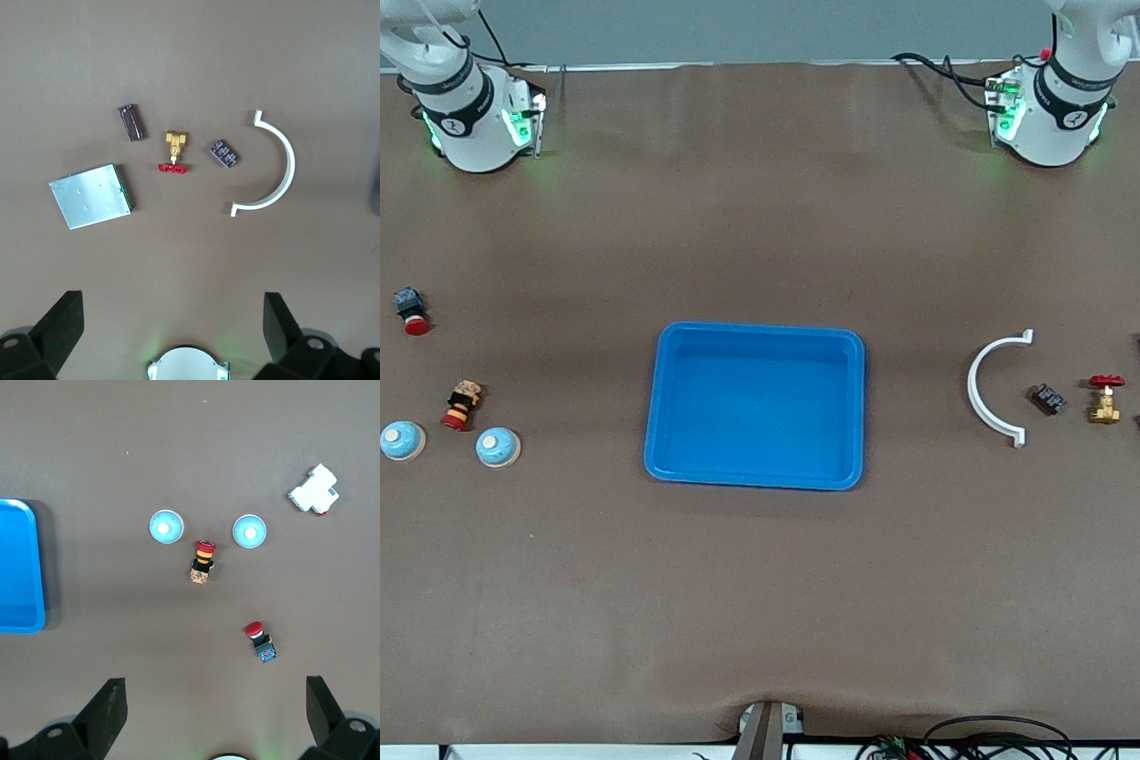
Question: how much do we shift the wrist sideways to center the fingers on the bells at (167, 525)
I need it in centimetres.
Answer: left 10.9cm

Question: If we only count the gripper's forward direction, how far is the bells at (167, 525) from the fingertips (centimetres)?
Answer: ~40.0cm

